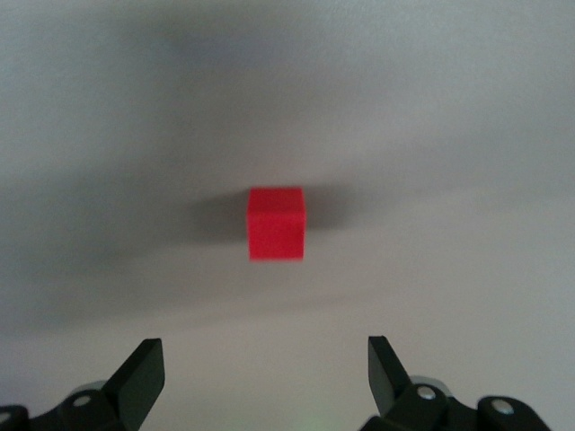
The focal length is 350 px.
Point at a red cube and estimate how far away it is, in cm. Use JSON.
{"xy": [276, 210], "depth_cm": 21.4}
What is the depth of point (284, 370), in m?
0.341
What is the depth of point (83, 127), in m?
0.210
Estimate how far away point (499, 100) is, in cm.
20.6
